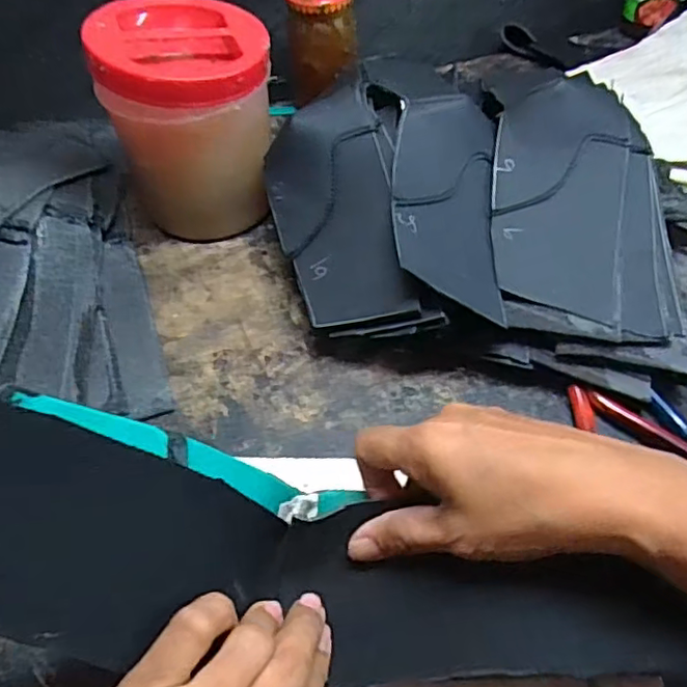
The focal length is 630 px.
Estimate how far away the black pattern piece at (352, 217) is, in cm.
42.1
